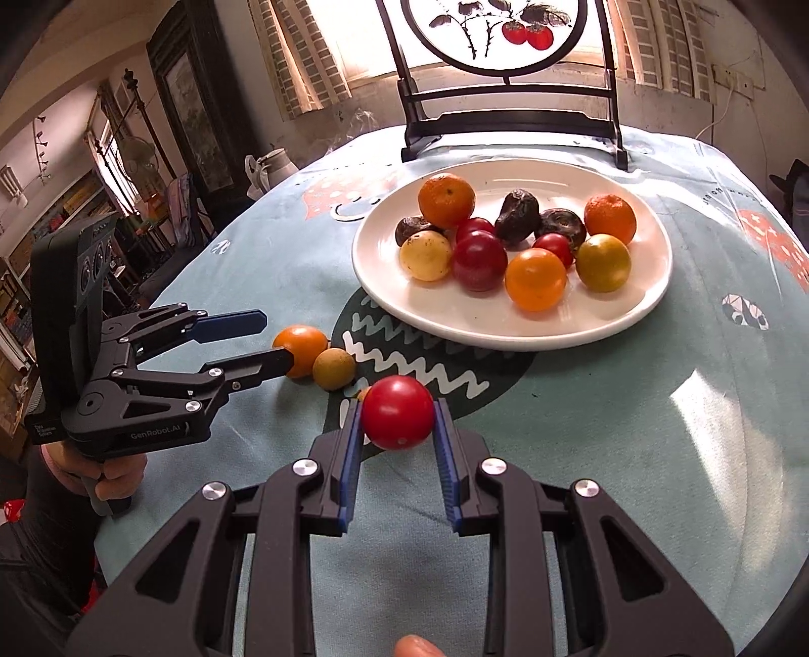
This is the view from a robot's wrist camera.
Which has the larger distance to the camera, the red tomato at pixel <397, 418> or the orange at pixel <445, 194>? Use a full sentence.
From the camera's viewpoint, the farther of the red tomato at pixel <397, 418> and the orange at pixel <445, 194> is the orange.
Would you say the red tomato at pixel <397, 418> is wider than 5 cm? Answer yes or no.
no
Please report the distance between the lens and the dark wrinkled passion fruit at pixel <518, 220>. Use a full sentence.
The dark wrinkled passion fruit at pixel <518, 220> lies at roughly 20.7 cm from the camera.
